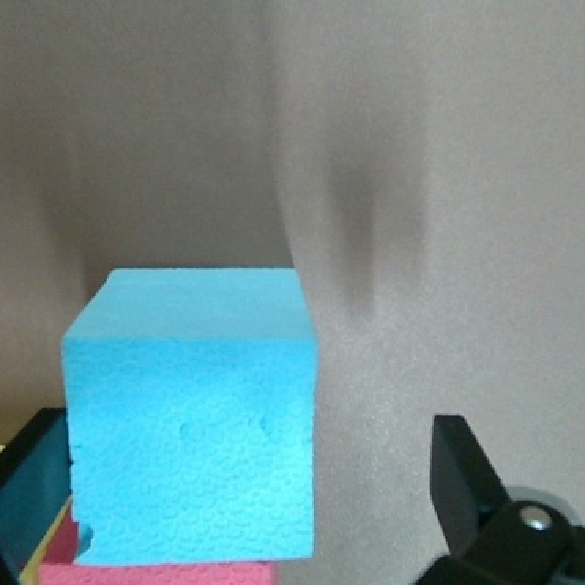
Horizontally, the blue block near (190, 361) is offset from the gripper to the left.
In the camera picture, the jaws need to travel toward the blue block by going up.
